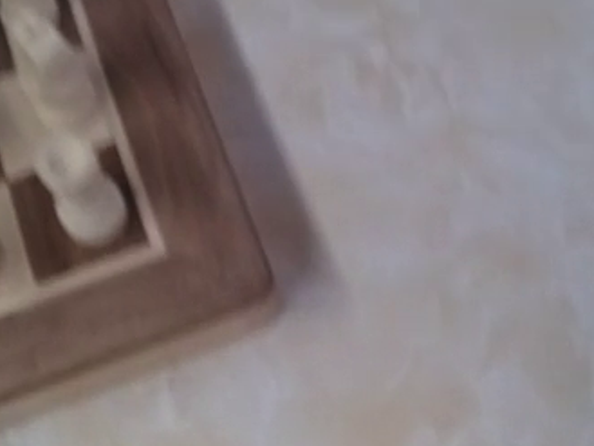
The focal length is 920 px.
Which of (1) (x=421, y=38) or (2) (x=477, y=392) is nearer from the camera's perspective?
(2) (x=477, y=392)

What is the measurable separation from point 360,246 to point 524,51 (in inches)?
3.18

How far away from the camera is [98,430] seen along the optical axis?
235mm

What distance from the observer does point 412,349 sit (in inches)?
9.49

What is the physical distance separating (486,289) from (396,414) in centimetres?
4.2

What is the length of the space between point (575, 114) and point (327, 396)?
11.1 centimetres

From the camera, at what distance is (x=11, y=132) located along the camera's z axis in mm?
239

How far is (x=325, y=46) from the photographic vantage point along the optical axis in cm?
27.5

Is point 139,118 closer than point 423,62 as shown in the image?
Yes

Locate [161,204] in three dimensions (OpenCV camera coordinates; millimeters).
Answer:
(-34, -5, 231)

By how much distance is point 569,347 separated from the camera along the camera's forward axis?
0.240 metres

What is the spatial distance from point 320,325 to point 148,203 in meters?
0.056

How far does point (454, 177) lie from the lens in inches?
10.17

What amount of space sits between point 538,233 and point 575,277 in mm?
16

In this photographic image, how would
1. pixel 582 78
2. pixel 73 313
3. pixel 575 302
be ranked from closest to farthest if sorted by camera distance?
pixel 73 313, pixel 575 302, pixel 582 78

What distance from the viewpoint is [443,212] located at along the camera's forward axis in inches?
10.03

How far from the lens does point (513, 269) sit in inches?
9.77

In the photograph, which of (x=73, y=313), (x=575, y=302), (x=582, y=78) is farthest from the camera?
(x=582, y=78)

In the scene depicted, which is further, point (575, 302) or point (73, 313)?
point (575, 302)

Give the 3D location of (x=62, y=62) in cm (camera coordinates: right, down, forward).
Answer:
(-5.5, -3.8, 21.2)

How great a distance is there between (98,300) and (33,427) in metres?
0.043

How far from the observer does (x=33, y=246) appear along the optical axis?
227 mm

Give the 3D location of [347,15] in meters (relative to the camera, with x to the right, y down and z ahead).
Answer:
(0.015, -0.064, 0.279)
